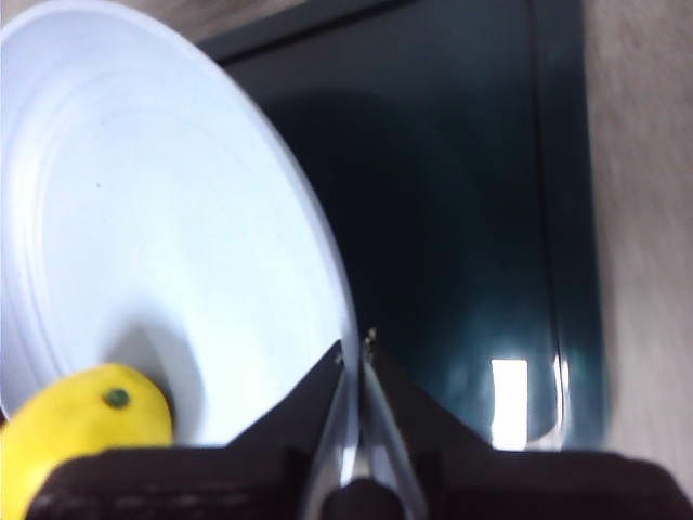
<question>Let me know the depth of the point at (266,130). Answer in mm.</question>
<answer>116 millimetres.</answer>
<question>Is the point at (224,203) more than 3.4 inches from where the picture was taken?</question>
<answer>Yep.</answer>
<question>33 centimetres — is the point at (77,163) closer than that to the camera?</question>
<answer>Yep.</answer>
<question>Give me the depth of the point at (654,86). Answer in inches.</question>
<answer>5.4 inches.</answer>
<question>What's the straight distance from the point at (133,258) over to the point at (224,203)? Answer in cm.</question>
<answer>5.8 centimetres.</answer>
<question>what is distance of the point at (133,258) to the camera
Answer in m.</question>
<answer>0.193 metres.</answer>
